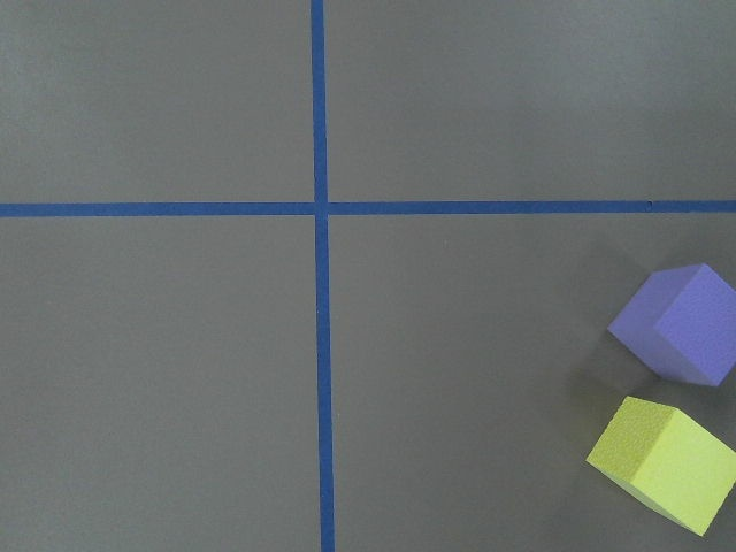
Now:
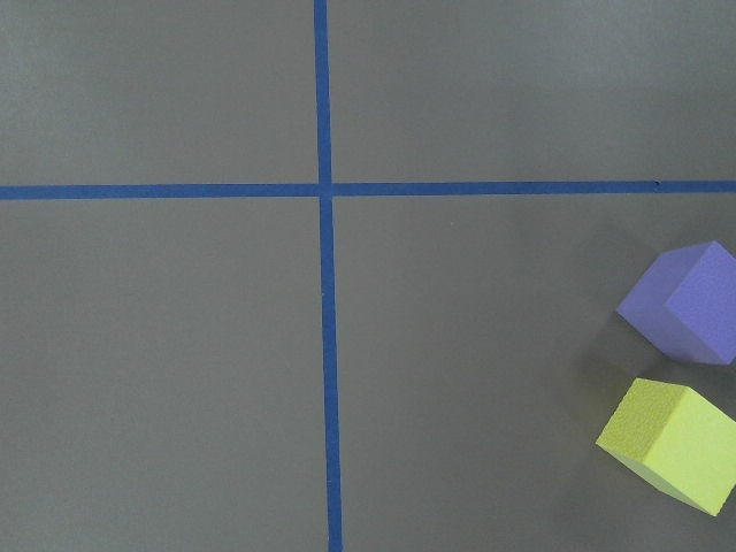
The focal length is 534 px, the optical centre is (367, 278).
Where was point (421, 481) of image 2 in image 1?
[413, 497]
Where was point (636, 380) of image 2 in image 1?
[627, 398]
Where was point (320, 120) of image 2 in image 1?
[316, 139]
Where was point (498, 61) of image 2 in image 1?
[494, 81]
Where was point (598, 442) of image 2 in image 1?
[588, 459]
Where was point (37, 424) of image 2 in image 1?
[35, 439]
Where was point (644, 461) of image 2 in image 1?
[632, 481]
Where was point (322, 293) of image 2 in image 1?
[317, 311]
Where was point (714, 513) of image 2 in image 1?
[701, 533]
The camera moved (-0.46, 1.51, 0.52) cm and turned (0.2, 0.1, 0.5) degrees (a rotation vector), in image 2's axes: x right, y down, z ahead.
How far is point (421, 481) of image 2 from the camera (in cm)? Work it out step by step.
Same point in image 1: (413, 497)
Lens distortion: small
Without the rotation = (413, 497) rotated by (-0.2, -0.1, -0.5) degrees = (414, 499)
Disparity in y = 499 - 481 = 18 px
Pixels from centre = 499 - 278 = 221 px
Depth = (focal length * move down - pixels from centre * move ahead) / disparity = (534 * 1.51 - 221 * 0.52) / 18 = (806.34 - 114.92) / 18 = 691.42 / 18 = 38.4 cm
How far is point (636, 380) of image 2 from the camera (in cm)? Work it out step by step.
Same point in image 1: (627, 398)
Lens distortion: small
Without the rotation = (627, 398) rotated by (-0.2, -0.1, -0.5) degrees = (627, 398)
Disparity in y = 398 - 380 = 18 px
Pixels from centre = 398 - 278 = 120 px
Depth = (focal length * move down - pixels from centre * move ahead) / disparity = (534 * 1.51 - 120 * 0.52) / 18 = (806.34 - 62.4) / 18 = 743.94 / 18 = 41.3 cm
